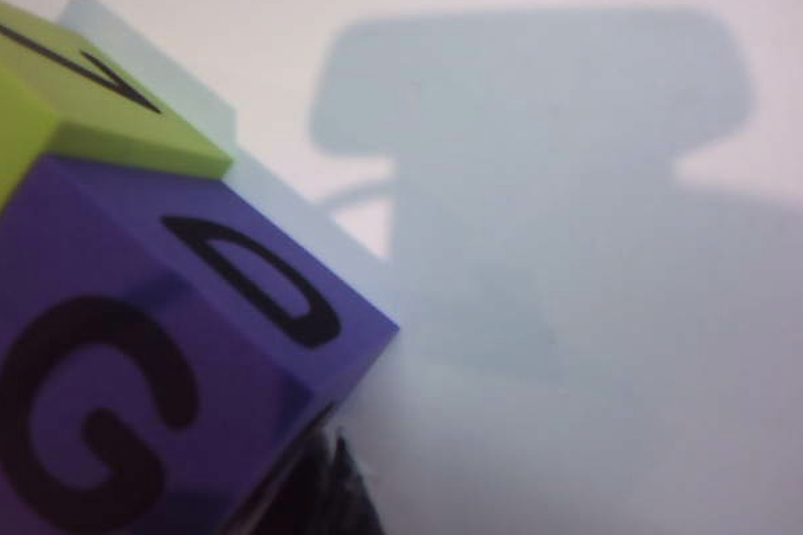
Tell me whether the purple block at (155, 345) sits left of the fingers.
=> yes
